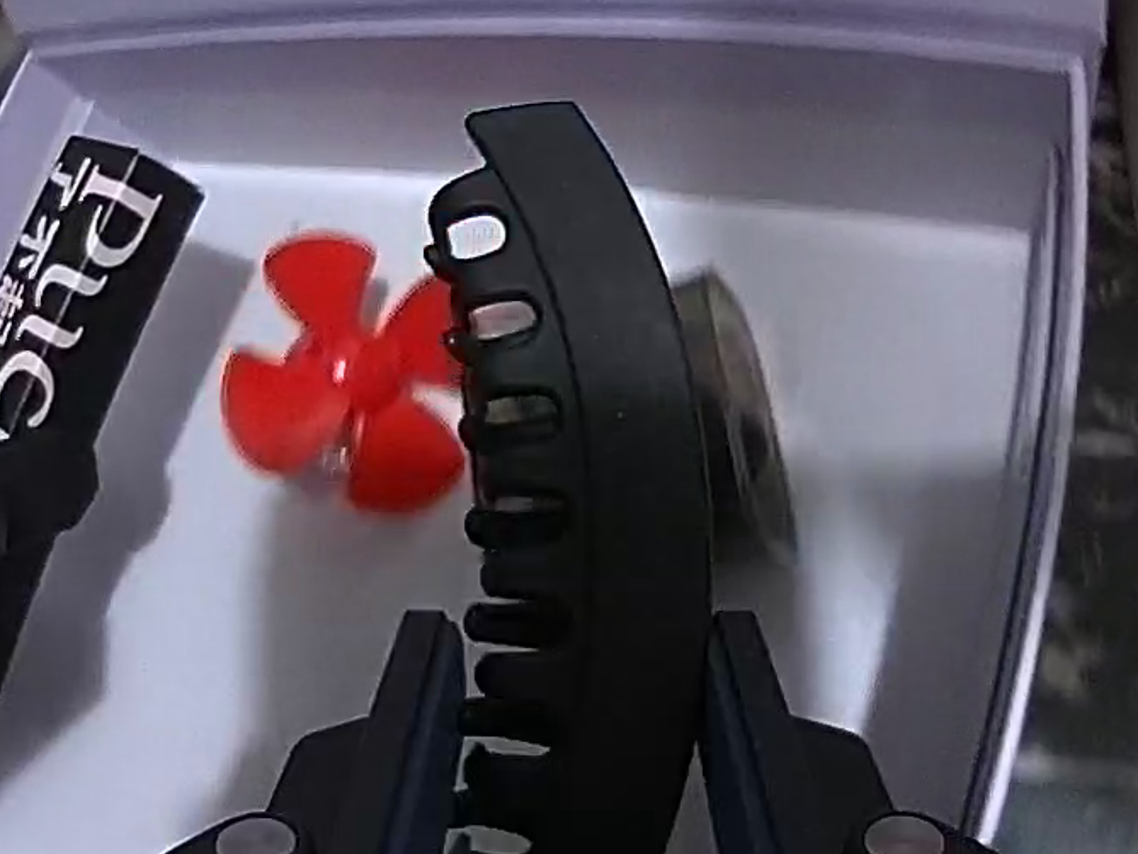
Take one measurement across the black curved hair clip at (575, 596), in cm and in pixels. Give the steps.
Real size: about 2.4 cm
Edge pixels: (485, 597), (709, 595)
Apparent size = sqrt((709 - 485)^2 + (597 - 595)^2) = 224 px
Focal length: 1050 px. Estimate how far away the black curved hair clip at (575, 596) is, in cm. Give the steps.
Distance from the camera = focal length * real size / apparent size = 1050 * 2.4 / 224 = 11.2 cm
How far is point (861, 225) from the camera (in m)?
0.189
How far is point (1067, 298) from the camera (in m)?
0.122
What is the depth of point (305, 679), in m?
0.197
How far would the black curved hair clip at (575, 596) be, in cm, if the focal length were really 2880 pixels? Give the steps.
Distance from the camera = focal length * real size / apparent size = 2880 * 2.4 / 224 = 30.9 cm
